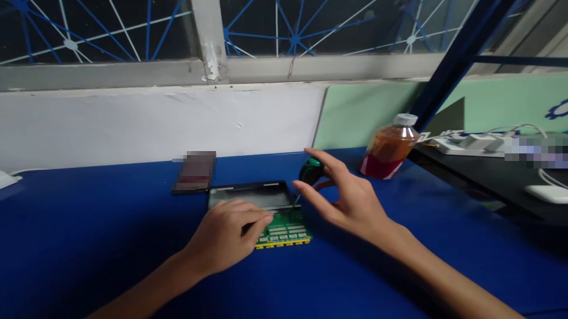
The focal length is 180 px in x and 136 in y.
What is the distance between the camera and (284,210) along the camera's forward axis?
0.33m

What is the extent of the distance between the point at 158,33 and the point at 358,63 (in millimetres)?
483

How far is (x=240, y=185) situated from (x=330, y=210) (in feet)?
0.62

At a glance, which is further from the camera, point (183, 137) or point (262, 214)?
point (183, 137)

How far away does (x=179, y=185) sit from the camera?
351mm

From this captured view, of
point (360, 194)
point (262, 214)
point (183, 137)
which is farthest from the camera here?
point (183, 137)

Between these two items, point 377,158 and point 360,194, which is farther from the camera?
point 377,158

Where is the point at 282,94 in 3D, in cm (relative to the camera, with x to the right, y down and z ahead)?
(-0.3, -19.3, 38.2)

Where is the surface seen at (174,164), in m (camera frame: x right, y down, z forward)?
(-0.233, 0.017, 0.355)

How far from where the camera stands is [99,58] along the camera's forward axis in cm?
28.0

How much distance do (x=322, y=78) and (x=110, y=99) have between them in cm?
51.0

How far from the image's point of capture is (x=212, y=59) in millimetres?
331

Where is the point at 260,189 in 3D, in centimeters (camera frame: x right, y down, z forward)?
(-5.2, 8.0, 38.9)

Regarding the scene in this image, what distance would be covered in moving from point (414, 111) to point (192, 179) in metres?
0.56

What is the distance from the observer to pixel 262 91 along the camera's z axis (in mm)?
364

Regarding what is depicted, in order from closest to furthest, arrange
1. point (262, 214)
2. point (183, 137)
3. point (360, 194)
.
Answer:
point (360, 194), point (262, 214), point (183, 137)

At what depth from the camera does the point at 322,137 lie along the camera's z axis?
509 millimetres

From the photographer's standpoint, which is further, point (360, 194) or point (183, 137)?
point (183, 137)

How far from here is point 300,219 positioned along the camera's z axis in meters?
0.32

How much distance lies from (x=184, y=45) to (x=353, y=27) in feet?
1.31

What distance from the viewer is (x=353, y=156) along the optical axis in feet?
1.78

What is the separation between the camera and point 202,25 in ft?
0.91

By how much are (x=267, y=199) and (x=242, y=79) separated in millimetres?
382
